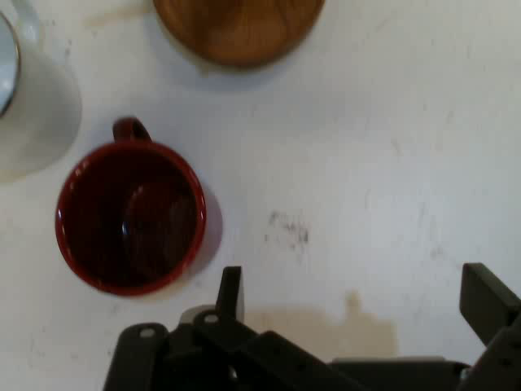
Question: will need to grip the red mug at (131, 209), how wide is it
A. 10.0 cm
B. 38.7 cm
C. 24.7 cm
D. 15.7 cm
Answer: A

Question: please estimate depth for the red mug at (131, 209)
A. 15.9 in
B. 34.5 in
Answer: A

